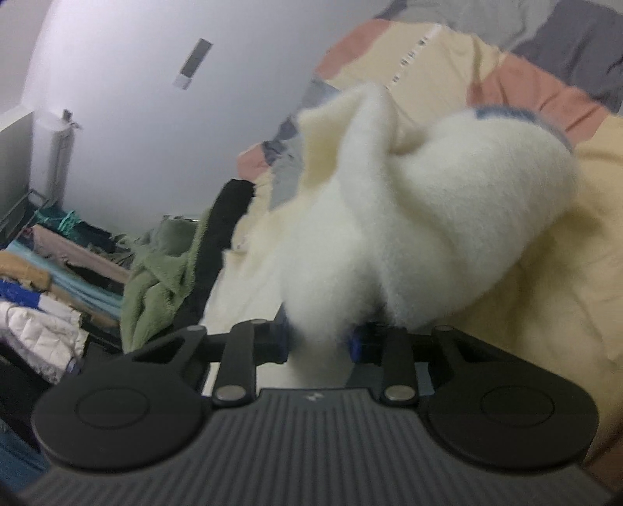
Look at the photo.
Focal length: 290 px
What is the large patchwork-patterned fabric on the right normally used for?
It is normally used to cover a bed.
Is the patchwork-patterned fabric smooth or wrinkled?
Wrinkled
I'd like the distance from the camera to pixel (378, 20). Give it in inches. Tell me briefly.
Its depth is about 22.8 inches.
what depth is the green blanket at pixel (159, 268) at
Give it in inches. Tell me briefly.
The camera is 32.0 inches from the green blanket at pixel (159, 268).
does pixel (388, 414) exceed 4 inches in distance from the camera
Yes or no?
No
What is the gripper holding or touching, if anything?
A fluffy white cloth
